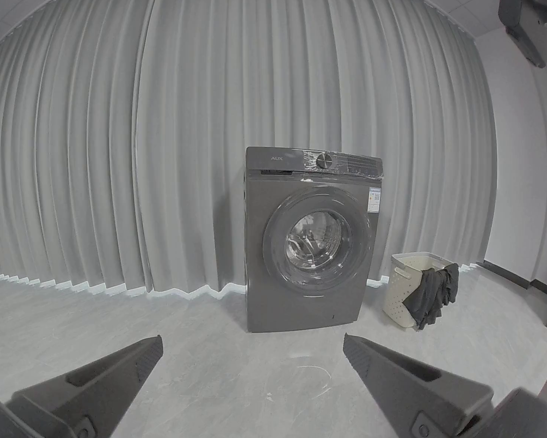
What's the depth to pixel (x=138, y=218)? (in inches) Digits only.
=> 40
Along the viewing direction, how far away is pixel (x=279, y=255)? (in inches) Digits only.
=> 31
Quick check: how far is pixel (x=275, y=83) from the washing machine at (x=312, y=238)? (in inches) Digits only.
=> 37
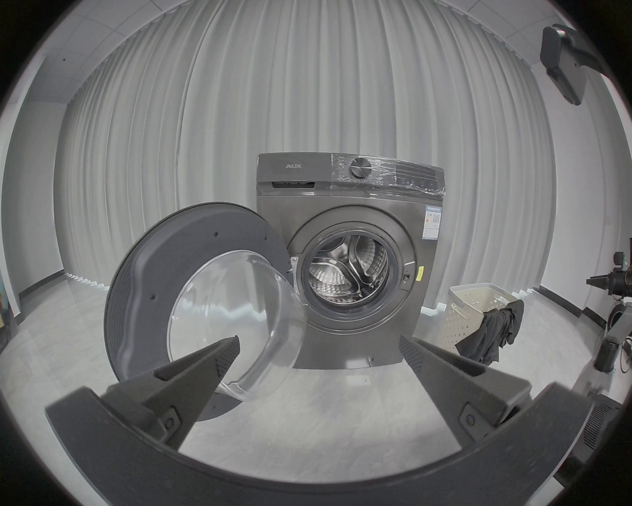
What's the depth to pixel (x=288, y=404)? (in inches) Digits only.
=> 20
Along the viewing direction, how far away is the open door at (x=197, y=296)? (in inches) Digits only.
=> 9
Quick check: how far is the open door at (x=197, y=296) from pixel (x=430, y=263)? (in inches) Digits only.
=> 26
